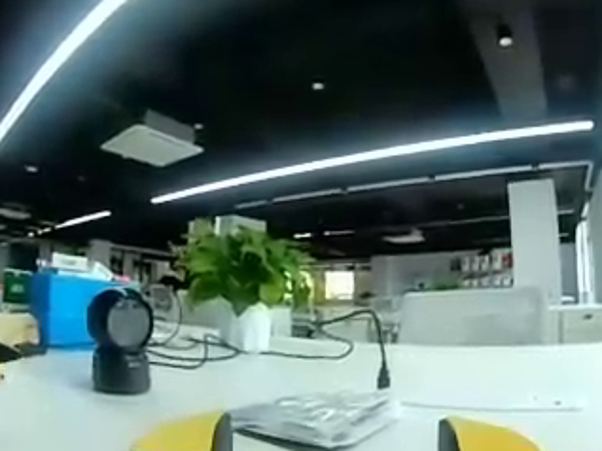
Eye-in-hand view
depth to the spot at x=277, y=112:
3797mm
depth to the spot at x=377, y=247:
5390mm
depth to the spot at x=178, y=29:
2683mm
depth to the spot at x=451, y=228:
5249mm
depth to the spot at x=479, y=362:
685mm
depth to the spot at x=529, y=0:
2041mm
